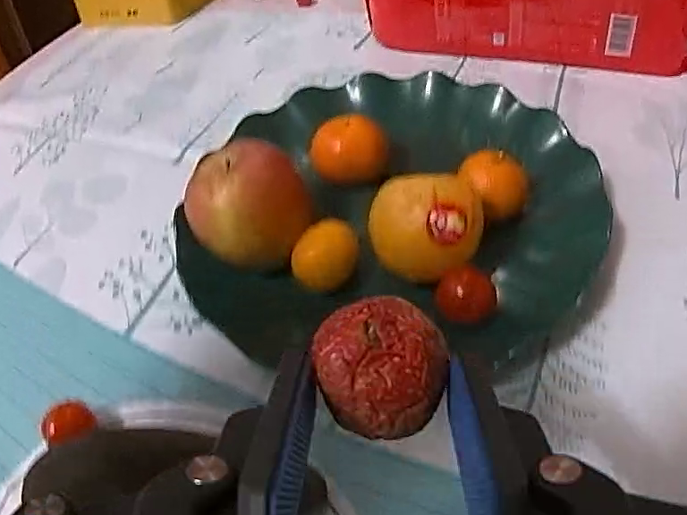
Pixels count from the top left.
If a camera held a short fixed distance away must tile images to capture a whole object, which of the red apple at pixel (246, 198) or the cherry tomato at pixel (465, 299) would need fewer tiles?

the cherry tomato

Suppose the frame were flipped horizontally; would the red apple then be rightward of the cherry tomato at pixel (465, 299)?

yes

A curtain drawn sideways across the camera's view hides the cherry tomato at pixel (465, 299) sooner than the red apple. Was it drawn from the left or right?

right

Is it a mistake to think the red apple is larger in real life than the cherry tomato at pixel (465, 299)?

no

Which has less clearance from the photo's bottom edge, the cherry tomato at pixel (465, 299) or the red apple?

the cherry tomato

